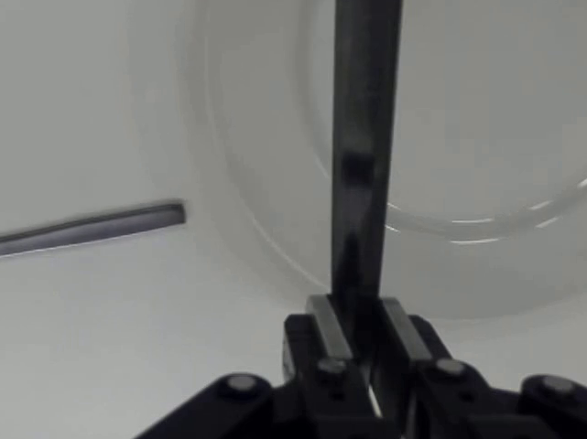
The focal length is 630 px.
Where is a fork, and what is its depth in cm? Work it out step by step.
Position in the image: (365, 109)
Edges: (333, 122), (393, 125)
Apparent size = sqrt((393 - 333)^2 + (125 - 122)^2) = 60 px
True size: about 1.4 cm
Depth = focal length * true size / apparent size = 630 * 1.4 / 60 = 14.7 cm
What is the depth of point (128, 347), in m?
0.322
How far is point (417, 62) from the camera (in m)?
0.271
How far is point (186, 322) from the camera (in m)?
0.319
